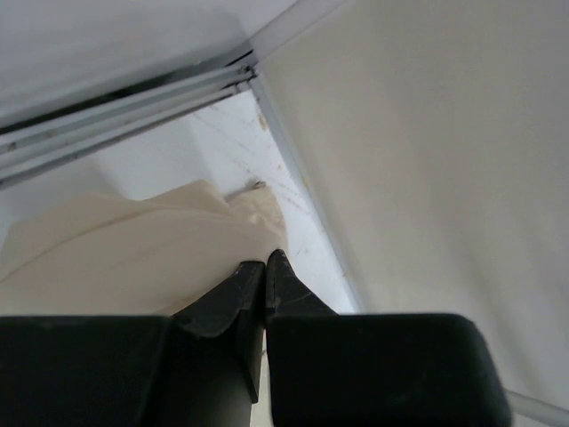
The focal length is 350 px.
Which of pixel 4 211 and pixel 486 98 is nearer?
pixel 4 211

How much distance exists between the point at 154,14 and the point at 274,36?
26.3 cm

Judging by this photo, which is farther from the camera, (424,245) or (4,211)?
(424,245)

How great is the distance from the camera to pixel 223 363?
0.049m

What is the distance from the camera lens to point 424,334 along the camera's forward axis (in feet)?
0.108

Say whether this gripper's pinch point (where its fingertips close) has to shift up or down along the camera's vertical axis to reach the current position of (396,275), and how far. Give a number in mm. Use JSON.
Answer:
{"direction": "down", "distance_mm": 88}

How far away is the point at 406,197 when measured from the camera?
0.544 meters

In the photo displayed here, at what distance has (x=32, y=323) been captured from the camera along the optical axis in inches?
1.31

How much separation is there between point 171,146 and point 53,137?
14.0 cm

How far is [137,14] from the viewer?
31.9 centimetres

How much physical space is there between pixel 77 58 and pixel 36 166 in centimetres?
13.5

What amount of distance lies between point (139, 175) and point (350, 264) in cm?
43.5

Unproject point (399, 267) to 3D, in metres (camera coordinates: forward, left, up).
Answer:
(0.623, -0.202, -0.087)

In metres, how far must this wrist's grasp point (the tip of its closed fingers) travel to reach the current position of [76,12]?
0.271

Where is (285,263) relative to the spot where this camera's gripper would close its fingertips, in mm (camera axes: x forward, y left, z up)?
(-28, -5, 0)

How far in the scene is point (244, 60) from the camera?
1.990 ft

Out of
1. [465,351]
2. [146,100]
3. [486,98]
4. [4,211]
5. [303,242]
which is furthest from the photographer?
[303,242]

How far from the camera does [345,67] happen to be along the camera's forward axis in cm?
50.3

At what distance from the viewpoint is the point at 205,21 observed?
421mm

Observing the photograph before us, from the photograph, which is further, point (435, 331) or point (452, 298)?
point (452, 298)

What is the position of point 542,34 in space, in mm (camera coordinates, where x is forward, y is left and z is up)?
(347, -258, 186)

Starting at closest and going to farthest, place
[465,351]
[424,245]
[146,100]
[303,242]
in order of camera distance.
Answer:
[465,351]
[146,100]
[424,245]
[303,242]

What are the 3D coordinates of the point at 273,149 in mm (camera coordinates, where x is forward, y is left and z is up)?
(615, 24, 123)

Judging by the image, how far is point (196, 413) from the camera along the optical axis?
0.043 meters

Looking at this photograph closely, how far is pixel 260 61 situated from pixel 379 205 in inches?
12.66

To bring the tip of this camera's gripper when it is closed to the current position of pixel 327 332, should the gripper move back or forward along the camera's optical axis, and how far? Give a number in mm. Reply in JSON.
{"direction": "back", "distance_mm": 116}

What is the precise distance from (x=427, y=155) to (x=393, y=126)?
0.206 ft
